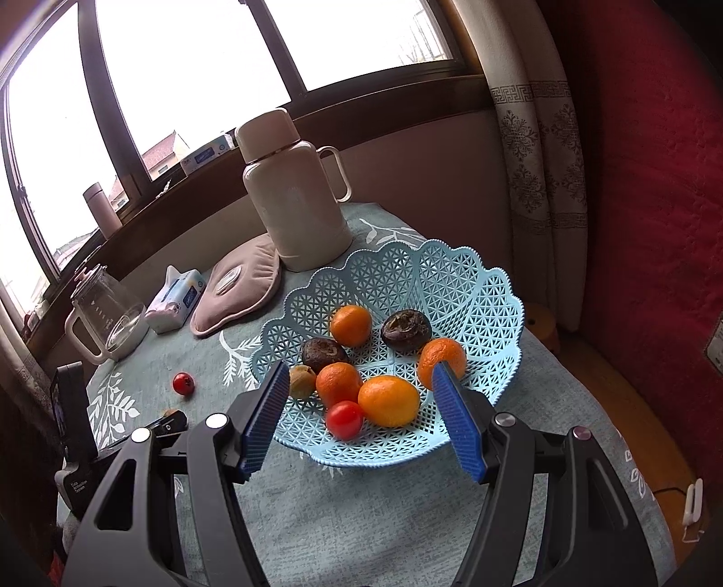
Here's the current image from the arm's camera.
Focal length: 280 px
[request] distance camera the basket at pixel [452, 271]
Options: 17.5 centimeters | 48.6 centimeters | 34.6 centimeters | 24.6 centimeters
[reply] 24.6 centimeters
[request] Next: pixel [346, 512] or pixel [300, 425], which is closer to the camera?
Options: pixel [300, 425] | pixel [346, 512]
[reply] pixel [346, 512]
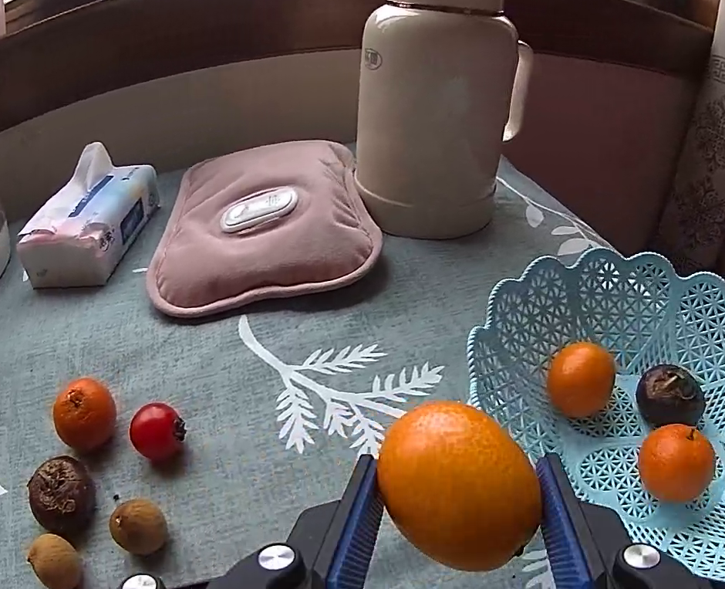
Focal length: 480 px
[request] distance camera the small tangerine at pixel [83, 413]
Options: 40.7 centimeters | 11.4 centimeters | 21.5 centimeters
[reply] 21.5 centimeters
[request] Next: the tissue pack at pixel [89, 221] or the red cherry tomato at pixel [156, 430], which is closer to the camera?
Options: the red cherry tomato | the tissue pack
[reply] the red cherry tomato
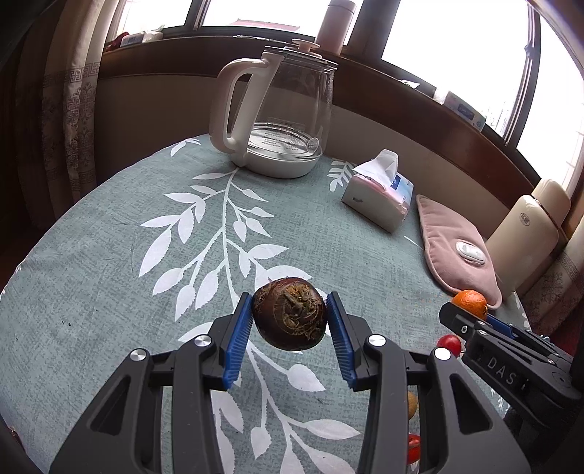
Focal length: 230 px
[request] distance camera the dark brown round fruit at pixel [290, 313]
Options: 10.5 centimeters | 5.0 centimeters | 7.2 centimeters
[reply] 10.5 centimeters
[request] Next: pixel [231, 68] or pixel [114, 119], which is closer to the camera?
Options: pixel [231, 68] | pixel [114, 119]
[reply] pixel [231, 68]
